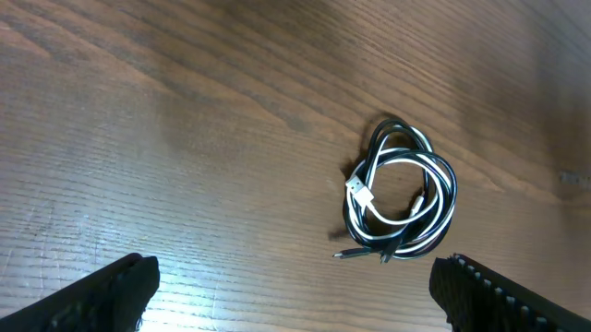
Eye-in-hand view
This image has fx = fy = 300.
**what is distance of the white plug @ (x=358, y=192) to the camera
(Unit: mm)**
253 mm

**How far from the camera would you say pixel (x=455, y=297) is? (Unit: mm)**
86 mm

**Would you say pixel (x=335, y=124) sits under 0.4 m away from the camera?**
yes

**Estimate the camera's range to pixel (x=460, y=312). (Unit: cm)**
8.4 cm

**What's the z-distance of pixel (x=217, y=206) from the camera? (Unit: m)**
0.234 m

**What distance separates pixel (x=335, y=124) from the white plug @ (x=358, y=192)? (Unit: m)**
0.062 m

